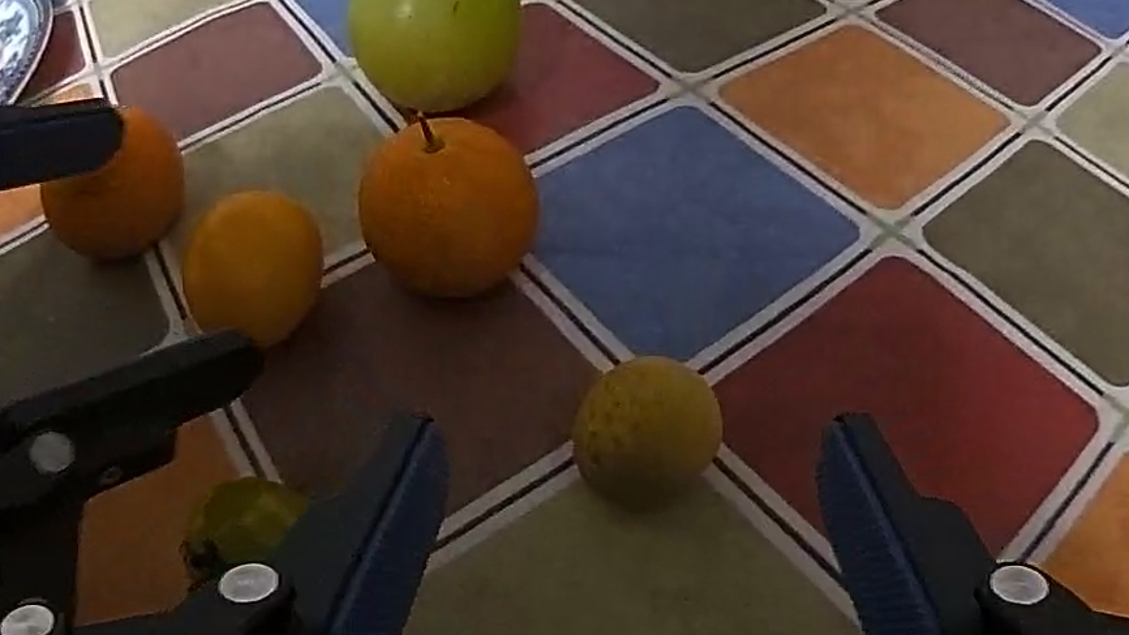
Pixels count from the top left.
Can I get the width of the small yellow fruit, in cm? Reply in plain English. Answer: Somewhere near 3 centimeters.
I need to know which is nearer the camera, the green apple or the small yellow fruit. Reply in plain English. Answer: The small yellow fruit is closest.
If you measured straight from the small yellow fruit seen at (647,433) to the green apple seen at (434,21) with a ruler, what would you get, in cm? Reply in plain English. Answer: ~12 centimeters
